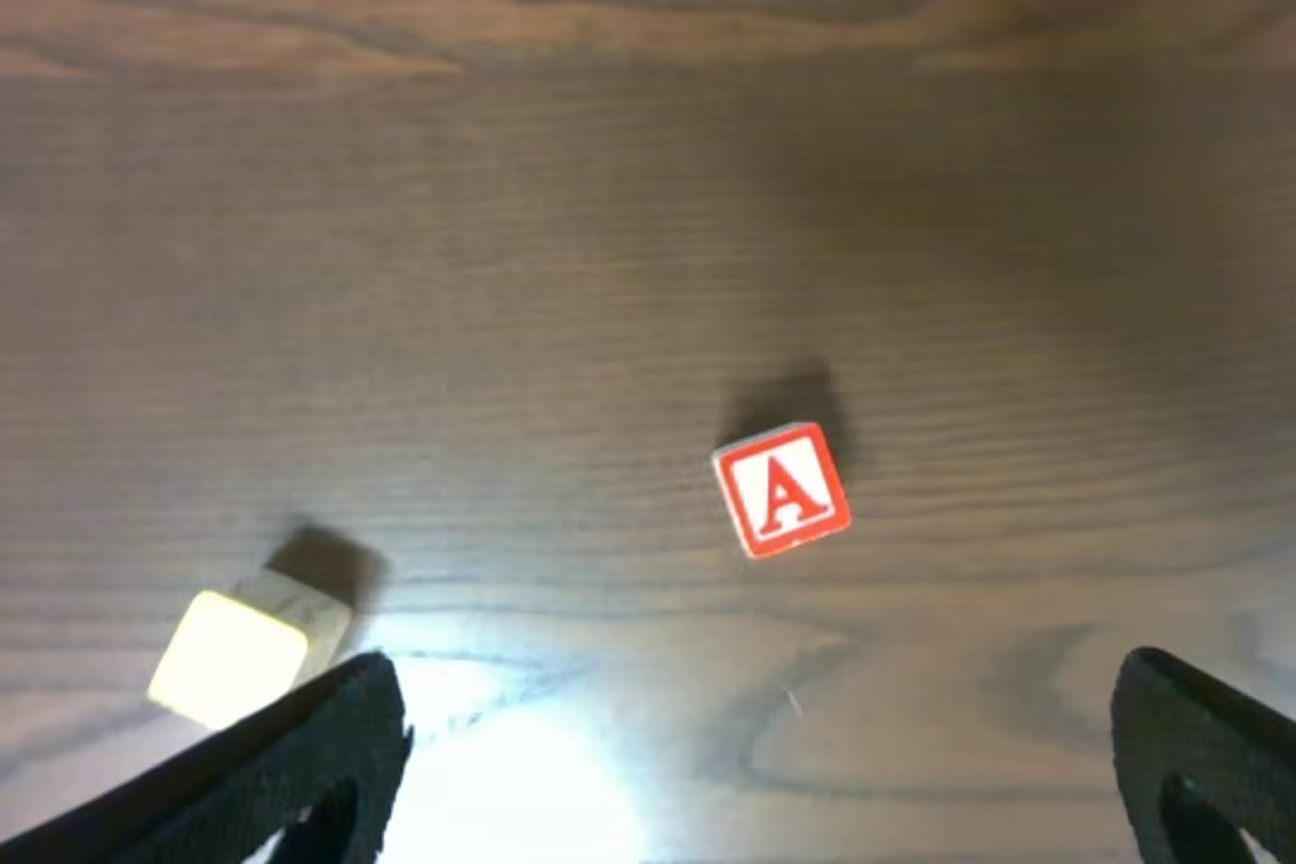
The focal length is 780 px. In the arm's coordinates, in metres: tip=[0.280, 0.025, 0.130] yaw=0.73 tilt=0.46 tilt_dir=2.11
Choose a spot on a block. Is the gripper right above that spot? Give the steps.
Block: pixel (778, 476)
Going straight down, the gripper lands at: (704, 553)
Offset right in the image ≈ 0.018 m
Offset up in the image ≈ 0.025 m
Image right, in the arm's axes = (cos(yaw), sin(yaw)) = (cos(0.73), sin(0.73)) = (0.745, 0.667)
Image up, in the arm's axes = (-sin(yaw), cos(yaw)) = (-0.667, 0.745)
Move = offset right · image right + offset up · image up = 0.018 · (0.745, 0.667) + 0.025 · (-0.667, 0.745) = (-0.003, 0.031) m
Goal = tip + move = (0.280, 0.025) + (-0.003, 0.031) = (0.277, 0.056) m
Length of the move = √((-0.003)² + 0.031²) = 0.031 m
Lined up (within 0.02 m)? 0.031 ≥ 0.02, so no
